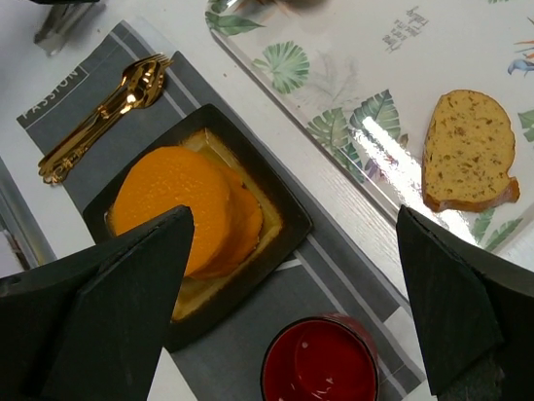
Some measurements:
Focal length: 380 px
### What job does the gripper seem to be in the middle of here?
It seems to be setting or clearing a table with food and tableware on it.

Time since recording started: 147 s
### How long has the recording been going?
147 seconds

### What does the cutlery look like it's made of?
Shiny gold-coloured metal

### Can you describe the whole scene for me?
Two dark gripper fingers reach in over a white table. Below them, a grey placemat holds a dark square plate with round orange slices, some gold cutlery and a red cup. To the right, a slice of bread lies on a glossy pale surface printed with green leaves.

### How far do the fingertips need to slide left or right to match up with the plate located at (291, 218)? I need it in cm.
1.4 cm to the left

